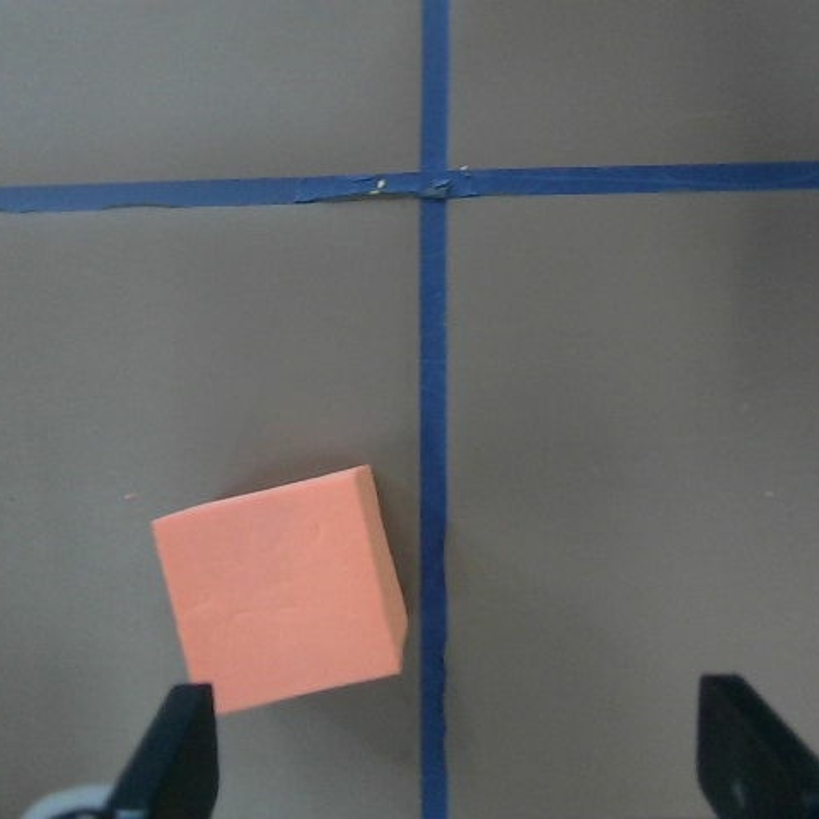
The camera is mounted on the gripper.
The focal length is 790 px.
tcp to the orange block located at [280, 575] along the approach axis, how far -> 0.071 m.
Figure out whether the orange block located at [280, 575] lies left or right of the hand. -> Left.
